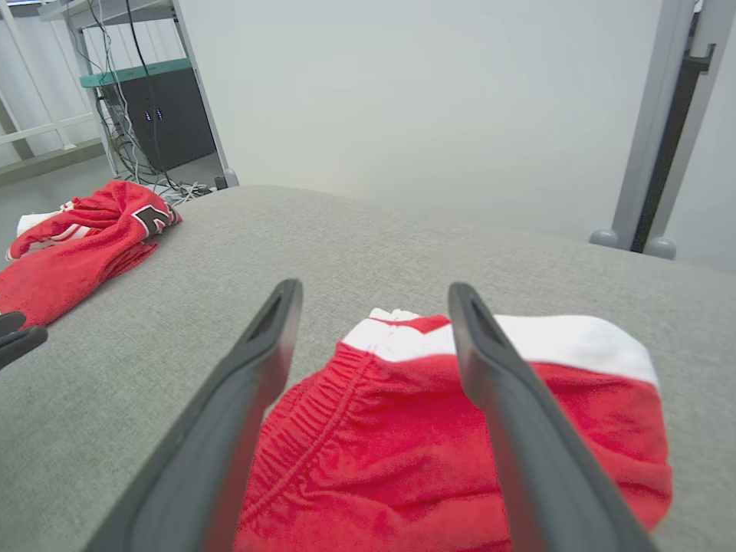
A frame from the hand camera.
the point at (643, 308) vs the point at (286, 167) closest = The point at (643, 308).
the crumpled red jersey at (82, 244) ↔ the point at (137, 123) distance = 61.4 inches.
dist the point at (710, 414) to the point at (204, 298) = 13.5 inches.
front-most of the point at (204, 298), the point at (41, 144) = The point at (204, 298).
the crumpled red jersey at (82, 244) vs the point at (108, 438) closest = The point at (108, 438).
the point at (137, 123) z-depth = 63.4 inches.
